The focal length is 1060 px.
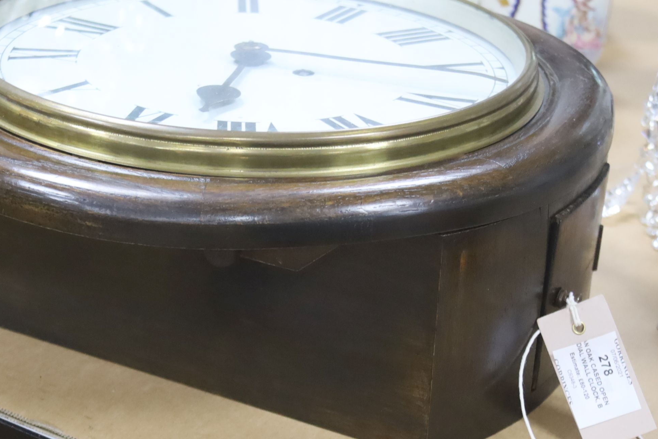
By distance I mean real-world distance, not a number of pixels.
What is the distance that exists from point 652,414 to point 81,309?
1.51ft

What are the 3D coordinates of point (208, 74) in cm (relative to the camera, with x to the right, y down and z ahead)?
(-10, -11, 84)

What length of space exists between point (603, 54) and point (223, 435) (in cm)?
100

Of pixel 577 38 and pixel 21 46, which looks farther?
pixel 577 38

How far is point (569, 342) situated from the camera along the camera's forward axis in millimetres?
781

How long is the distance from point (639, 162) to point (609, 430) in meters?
0.41

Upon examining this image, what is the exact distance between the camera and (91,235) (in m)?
0.68

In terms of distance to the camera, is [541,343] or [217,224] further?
[541,343]

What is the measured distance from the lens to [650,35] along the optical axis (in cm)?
167

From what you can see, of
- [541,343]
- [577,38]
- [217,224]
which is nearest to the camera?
[217,224]

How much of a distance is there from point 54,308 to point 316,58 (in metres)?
0.30

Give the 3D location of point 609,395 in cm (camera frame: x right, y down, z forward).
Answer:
(21, 13, 79)

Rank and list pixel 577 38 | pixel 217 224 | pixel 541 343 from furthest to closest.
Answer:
1. pixel 577 38
2. pixel 541 343
3. pixel 217 224

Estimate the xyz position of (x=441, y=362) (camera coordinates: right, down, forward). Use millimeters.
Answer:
(78, 99, 731)

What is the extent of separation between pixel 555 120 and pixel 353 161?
0.58ft

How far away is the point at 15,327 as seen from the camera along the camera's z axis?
869mm

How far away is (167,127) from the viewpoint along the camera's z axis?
689 mm

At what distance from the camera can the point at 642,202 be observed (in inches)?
46.8

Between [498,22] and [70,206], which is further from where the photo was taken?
[498,22]

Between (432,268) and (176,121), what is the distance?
8.4 inches

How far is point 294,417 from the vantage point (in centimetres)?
80

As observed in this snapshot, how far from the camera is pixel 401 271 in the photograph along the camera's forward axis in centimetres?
71

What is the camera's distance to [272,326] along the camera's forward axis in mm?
761
